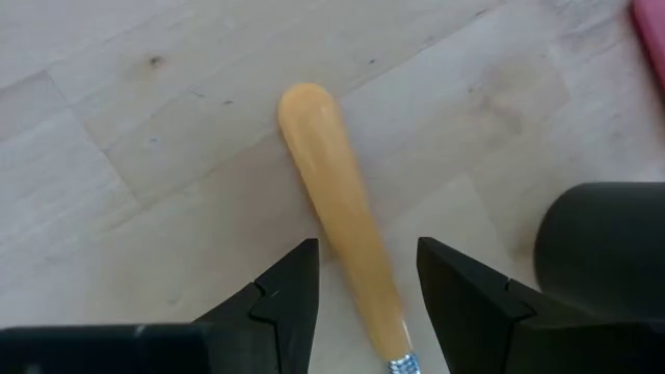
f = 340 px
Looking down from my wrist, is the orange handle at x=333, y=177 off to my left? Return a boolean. true
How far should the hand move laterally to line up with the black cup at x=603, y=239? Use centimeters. 8.3 centimeters right
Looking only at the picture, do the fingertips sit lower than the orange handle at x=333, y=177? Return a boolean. true
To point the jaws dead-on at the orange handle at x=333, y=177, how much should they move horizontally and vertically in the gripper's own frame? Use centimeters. 1.1 centimeters left, 2.2 centimeters up
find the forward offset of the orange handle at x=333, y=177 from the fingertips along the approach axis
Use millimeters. 8 millimeters
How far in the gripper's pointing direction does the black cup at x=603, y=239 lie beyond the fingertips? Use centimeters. 0.7 centimeters
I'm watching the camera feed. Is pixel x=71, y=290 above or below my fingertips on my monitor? below
